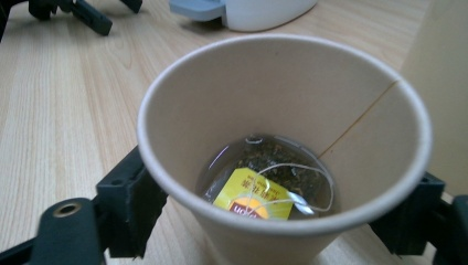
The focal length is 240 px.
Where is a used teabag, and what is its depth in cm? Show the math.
Position in the image: (265, 176)
Endpoints: (202, 177), (330, 177)
Size in pixels = 330 - 202 = 128 px
True size ≈ 5.2 cm
Distance from the camera = focal length × true size / size in pixels = 240 × 5.2 / 128 = 9.8 cm
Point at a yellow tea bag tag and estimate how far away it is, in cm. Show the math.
Position in the image: (248, 194)
Endpoints: (225, 184), (291, 208)
Size in pixels = √((291 - 225)² + (208 - 184)²) = 70 px
True size ≈ 2.7 cm
Distance from the camera = focal length × true size / size in pixels = 240 × 2.7 / 70 = 9.3 cm
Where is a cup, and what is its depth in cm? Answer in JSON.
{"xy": [298, 87], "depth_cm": 9.6}
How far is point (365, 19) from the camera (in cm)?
29.3
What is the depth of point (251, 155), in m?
0.108
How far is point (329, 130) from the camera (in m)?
0.094
